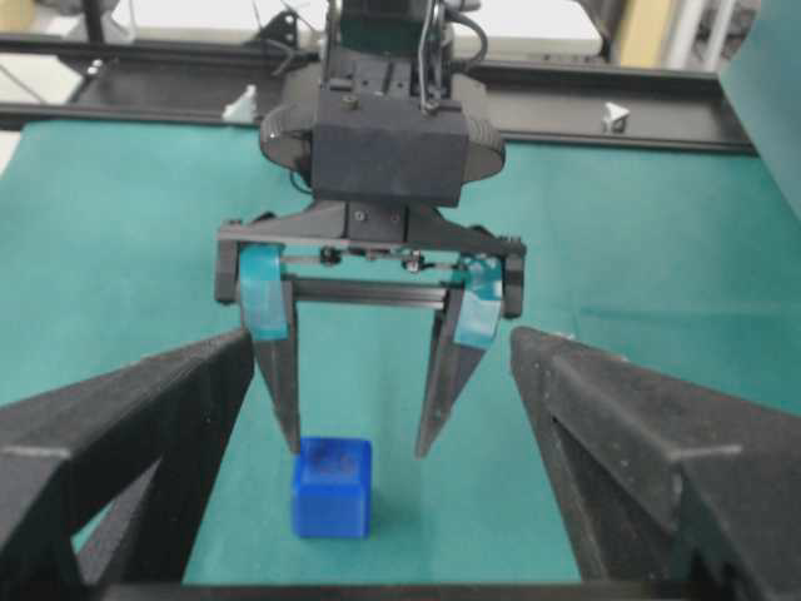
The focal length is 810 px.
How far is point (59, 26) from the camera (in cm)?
269.3
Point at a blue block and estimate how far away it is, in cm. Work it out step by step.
Pixel: (332, 478)
Opposite edges: (331, 438), (331, 537)
Size in pixels = 537 − 438 = 99 px
Actual size ≈ 5.2 cm
Distance from the camera = focal length × actual size / size in pixels = 810 × 5.2 / 99 = 42.5 cm
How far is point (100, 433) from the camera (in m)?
0.095
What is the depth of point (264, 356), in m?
0.339
